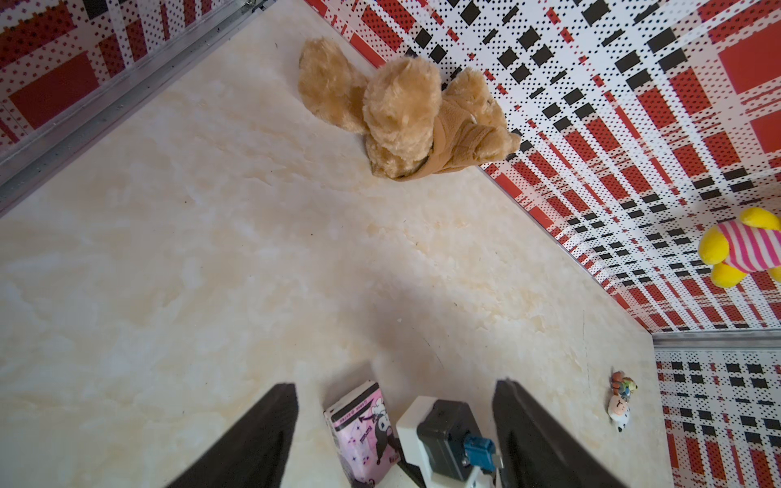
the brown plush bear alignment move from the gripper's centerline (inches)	0 to the right, 3 up
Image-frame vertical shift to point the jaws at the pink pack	down
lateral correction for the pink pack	left
